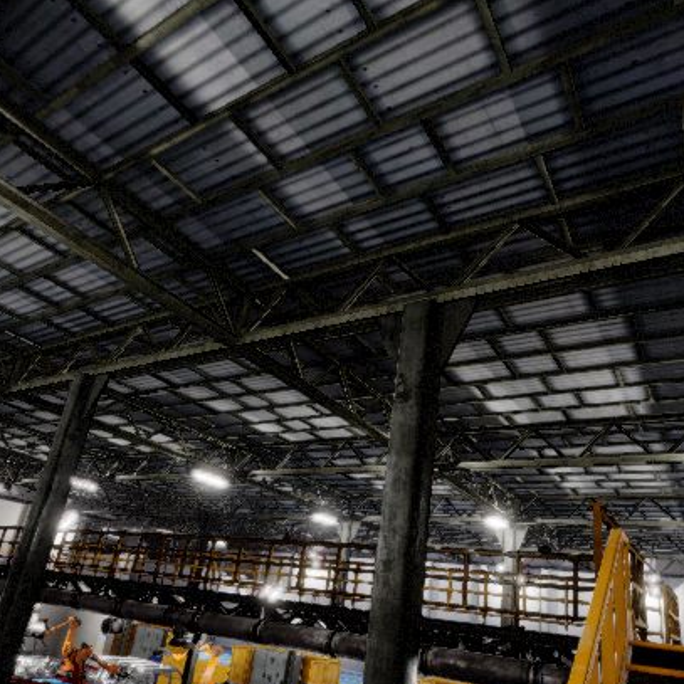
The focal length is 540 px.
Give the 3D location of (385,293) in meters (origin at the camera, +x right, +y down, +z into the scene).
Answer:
(0.74, -0.75, 9.09)

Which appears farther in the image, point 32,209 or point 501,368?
point 501,368

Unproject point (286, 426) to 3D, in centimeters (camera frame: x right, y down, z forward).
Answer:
(-169, 265, 1639)

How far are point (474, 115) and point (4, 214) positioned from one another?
718 centimetres

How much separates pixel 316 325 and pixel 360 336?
2577mm

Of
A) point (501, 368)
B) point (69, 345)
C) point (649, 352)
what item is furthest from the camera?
point (69, 345)

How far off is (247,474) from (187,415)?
10.0ft

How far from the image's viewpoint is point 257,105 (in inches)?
250

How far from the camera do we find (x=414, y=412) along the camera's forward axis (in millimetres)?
6322

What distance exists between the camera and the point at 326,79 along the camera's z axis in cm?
594

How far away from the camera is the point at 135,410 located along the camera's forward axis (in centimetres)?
1682

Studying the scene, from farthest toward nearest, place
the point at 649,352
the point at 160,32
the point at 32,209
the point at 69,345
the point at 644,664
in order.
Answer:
the point at 69,345
the point at 649,352
the point at 32,209
the point at 160,32
the point at 644,664

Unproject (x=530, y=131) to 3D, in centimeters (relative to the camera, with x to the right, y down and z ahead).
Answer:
(204, -222, 607)

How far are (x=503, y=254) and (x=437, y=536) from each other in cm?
2872

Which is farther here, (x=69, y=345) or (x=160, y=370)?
(x=160, y=370)

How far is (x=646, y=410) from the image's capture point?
11.9 meters

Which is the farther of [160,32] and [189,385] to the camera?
[189,385]

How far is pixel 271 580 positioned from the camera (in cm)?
4307

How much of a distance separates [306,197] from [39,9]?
323 cm

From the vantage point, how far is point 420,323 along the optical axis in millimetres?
6901

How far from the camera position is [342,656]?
32.2 feet

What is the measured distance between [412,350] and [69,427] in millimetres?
7503

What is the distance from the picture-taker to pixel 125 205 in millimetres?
7939
